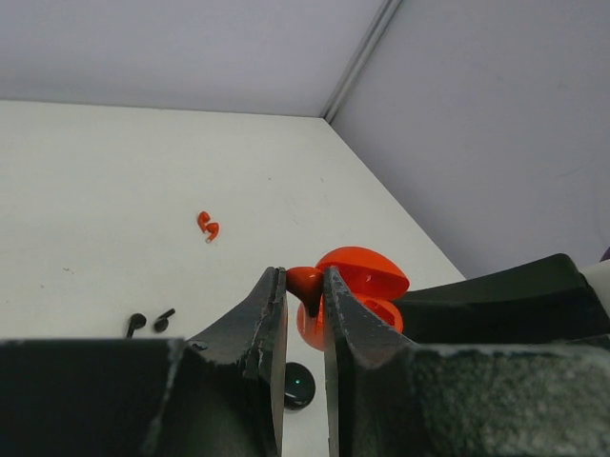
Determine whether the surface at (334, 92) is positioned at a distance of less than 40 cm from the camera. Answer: no
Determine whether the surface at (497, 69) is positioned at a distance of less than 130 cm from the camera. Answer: yes
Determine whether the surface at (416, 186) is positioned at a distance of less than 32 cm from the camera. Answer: no
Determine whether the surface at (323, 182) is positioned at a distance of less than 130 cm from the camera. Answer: yes
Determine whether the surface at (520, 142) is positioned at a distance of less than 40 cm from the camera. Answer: no
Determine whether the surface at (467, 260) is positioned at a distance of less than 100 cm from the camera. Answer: yes
